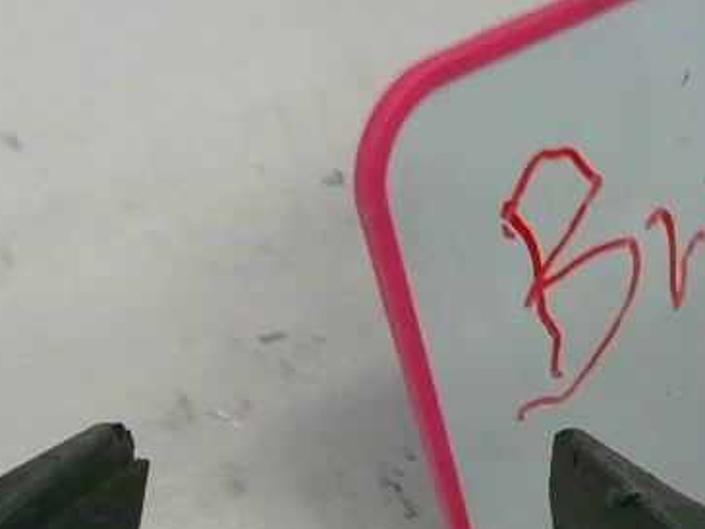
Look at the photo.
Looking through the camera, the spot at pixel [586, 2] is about 19.2 cm away.
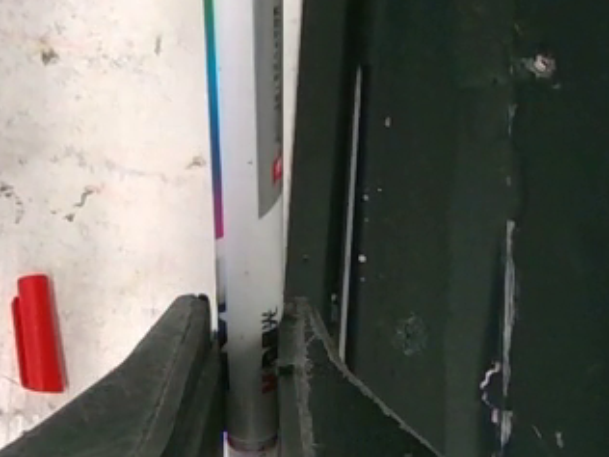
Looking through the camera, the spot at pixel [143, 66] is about 31.9 cm away.
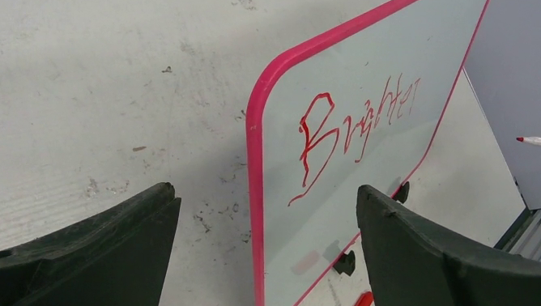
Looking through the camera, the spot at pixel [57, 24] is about 31.7 cm away.
